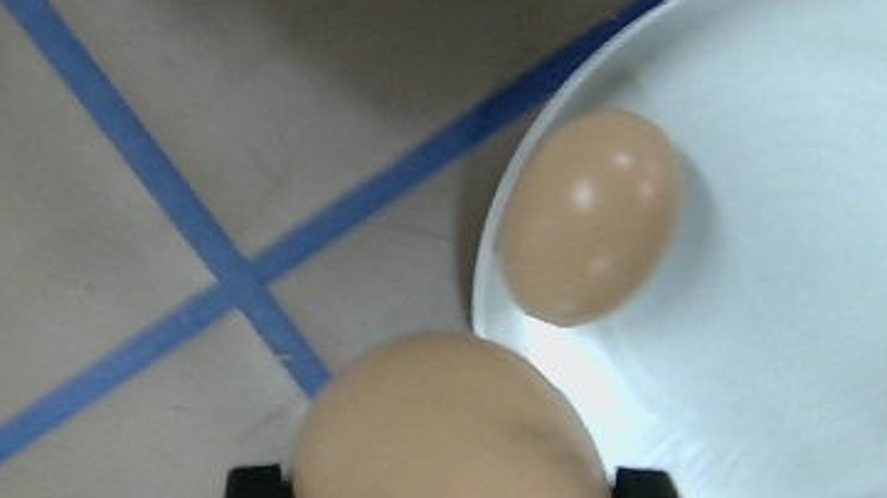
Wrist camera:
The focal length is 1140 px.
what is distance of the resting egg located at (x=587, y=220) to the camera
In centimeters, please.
29.0 cm
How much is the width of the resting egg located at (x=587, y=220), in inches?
1.7 in
